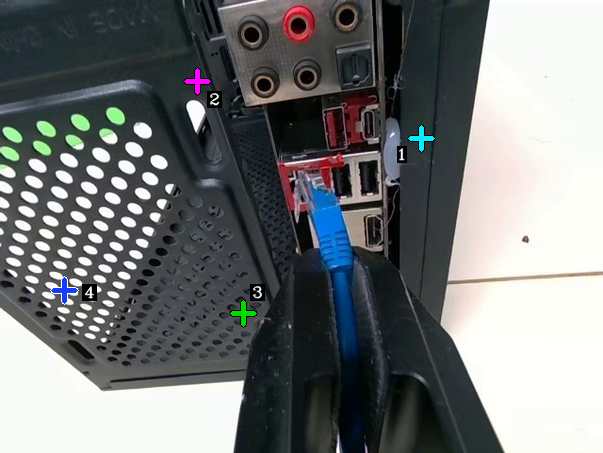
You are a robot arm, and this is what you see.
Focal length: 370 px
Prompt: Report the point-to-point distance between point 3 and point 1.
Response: 105 millimeters

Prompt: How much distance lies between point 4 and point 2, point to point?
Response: 110 millimeters

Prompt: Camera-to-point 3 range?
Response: 165 millimeters

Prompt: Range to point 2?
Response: 97 millimeters

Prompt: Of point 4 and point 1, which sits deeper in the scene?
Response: point 4

